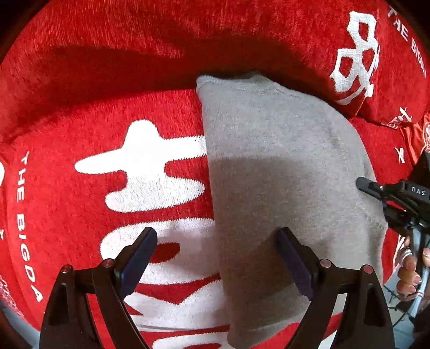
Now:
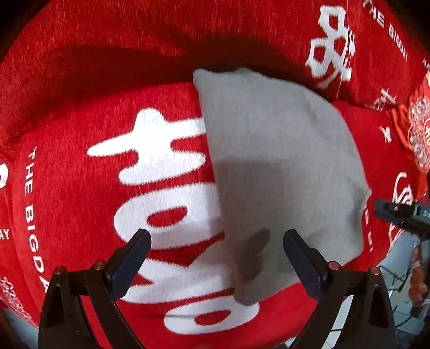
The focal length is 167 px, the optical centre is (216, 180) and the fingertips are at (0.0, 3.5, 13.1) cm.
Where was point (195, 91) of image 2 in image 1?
[198, 101]
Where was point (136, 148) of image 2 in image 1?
[125, 169]
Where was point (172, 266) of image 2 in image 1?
[161, 302]
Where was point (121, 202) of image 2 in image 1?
[107, 230]
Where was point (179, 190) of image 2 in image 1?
[172, 224]
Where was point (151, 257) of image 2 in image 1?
[140, 291]
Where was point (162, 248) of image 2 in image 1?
[151, 283]
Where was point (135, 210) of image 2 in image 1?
[122, 242]
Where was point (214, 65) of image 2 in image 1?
[223, 72]
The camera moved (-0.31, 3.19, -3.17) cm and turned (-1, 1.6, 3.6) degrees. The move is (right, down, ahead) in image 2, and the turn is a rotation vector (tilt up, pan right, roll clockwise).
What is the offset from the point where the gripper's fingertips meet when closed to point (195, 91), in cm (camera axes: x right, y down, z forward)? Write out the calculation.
Same point in image 1: (198, 101)
Lens distortion: too large to triangulate
Estimated depth ≈ 22.3 cm
Right of the camera ≈ -3.0 cm
Down from the camera ≈ -13.4 cm
From the fingertips = (right, down, depth) − fingertips = (-3.0, -13.4, 22.3) − (0.0, 3.5, 13.1) = (-3.0, -16.9, 9.2) cm
If I closed now, would that point be between the fingertips? no
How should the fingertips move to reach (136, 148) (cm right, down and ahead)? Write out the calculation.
Same point in image 1: (125, 169)
Lens distortion: too large to triangulate
Estimated depth ≈ 19.4 cm
Right of the camera ≈ -10.3 cm
Down from the camera ≈ -4.0 cm
From the fingertips = (right, down, depth) − fingertips = (-10.3, -4.0, 19.4) − (0.0, 3.5, 13.1) = (-10.3, -7.5, 6.3) cm
If I closed now, would that point be between the fingertips? no
